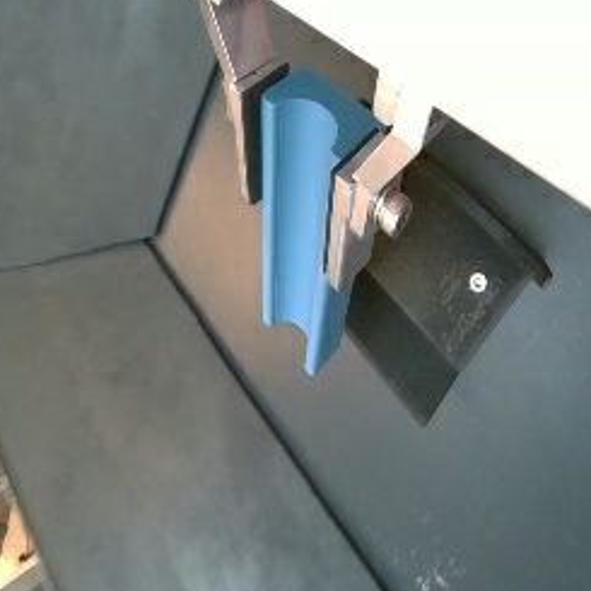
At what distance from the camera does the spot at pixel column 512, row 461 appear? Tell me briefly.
The range from the camera to the spot at pixel column 512, row 461 is 26.2 centimetres.
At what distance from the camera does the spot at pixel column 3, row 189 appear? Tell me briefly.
The range from the camera to the spot at pixel column 3, row 189 is 37.1 centimetres.
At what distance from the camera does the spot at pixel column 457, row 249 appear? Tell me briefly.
The range from the camera to the spot at pixel column 457, row 249 is 25.9 centimetres.
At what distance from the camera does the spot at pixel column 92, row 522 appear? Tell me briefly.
The range from the camera to the spot at pixel column 92, row 522 is 32.5 centimetres.
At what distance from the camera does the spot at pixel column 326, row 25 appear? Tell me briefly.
The range from the camera to the spot at pixel column 326, row 25 is 7.4 centimetres.
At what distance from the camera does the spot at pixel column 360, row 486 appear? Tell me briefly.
The range from the camera to the spot at pixel column 360, row 486 is 32.3 centimetres.
